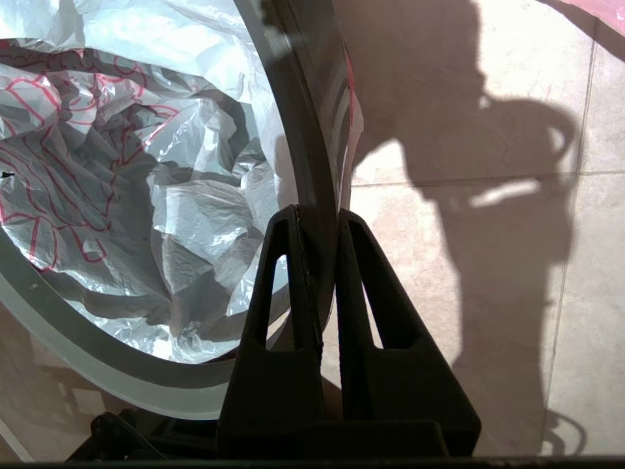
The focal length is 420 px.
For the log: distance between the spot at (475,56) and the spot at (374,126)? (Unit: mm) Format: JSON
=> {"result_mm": 108}
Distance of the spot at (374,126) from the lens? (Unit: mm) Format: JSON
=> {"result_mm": 432}
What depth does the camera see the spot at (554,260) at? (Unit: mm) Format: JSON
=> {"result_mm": 454}
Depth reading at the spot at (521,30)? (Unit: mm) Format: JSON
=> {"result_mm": 368}
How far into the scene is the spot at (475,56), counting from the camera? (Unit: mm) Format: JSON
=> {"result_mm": 384}
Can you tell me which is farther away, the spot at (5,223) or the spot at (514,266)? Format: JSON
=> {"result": "spot at (514,266)"}
